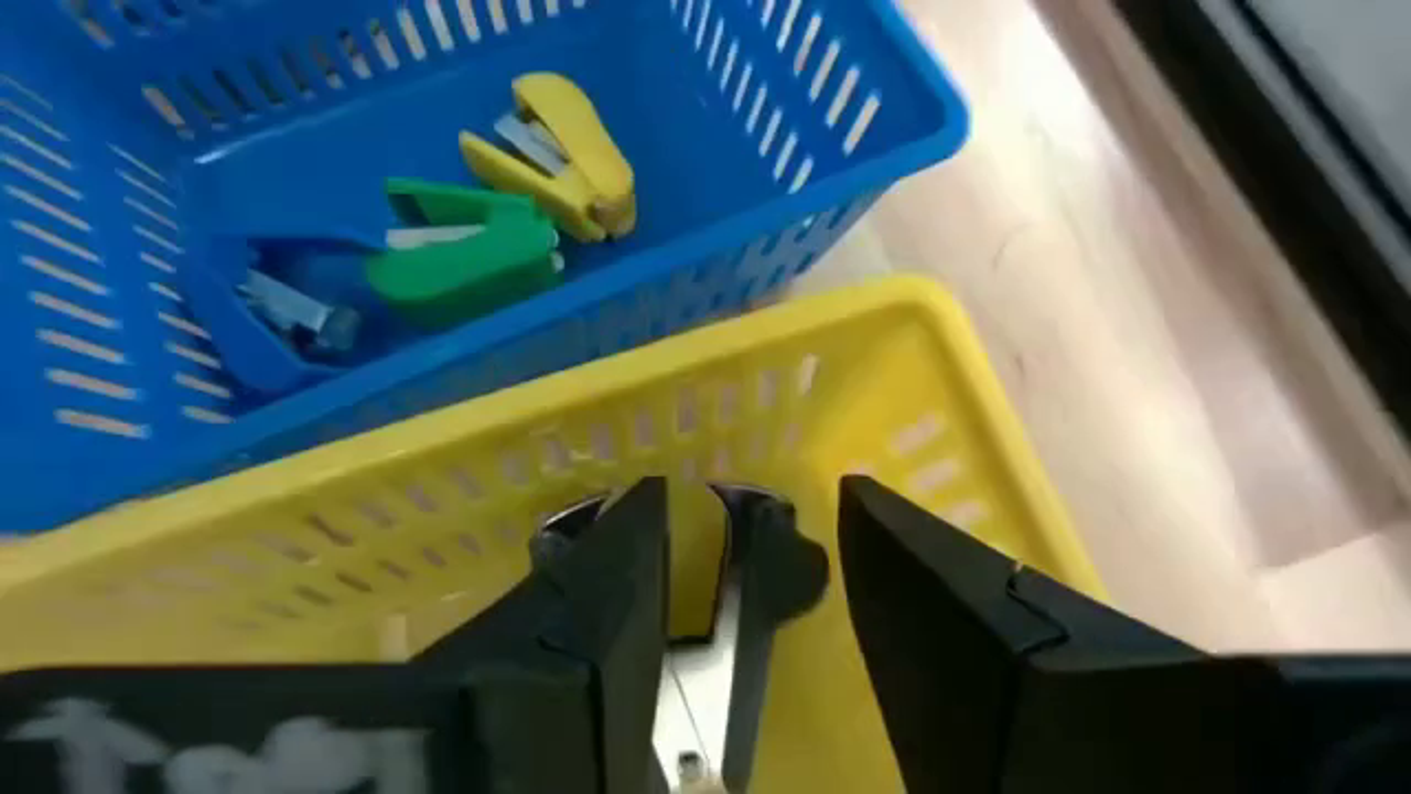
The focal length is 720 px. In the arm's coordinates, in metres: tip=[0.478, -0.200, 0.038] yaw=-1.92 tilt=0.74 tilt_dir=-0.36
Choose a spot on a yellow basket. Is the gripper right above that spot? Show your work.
Yellow basket: pixel (316, 561)
Where the gripper would land: (762, 536)
Gap right in the image ≈ -0.070 m
Gap up in the image ≈ -0.006 m
Image right, in the arm's axes = (cos(yaw), sin(yaw)) = (cos(-1.92), sin(-1.92)) = (-0.342, -0.940)
Image up, in the arm's axes = (-sin(yaw), cos(yaw)) = (0.940, -0.342)
Move = gap right × image right + gap up × image up = -0.070 × (-0.342, -0.940) + (-0.006) × (0.940, -0.342) = (0.018, 0.068) m
Target = tip + move = (0.478, -0.200) + (0.018, 0.068) = (0.496, -0.132) m
Length of the move = √(0.018² + 0.068²) = 0.070 m
Lined up (within 0.02 m)? 0.070 ≥ 0.02, so no
